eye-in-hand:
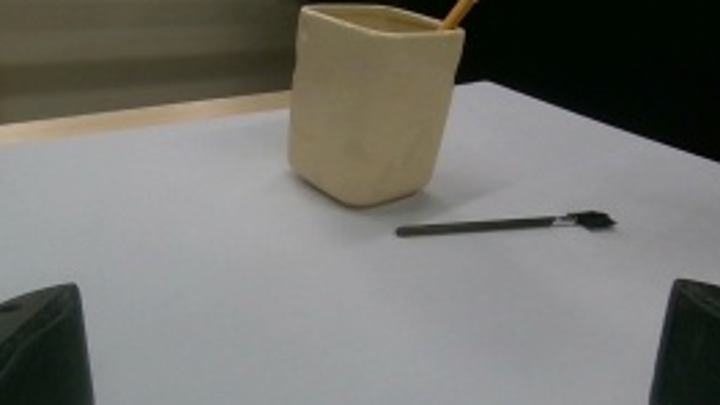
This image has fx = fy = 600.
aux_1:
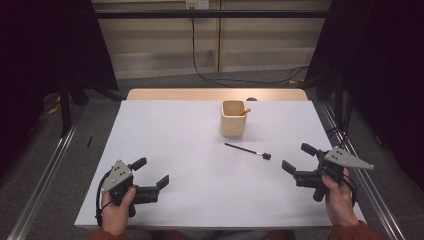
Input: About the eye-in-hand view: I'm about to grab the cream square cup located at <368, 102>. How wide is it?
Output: The estimated width of the cream square cup located at <368, 102> is 9.9 cm.
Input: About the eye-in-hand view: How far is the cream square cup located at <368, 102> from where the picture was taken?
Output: The cream square cup located at <368, 102> is at a depth of 34.3 cm.
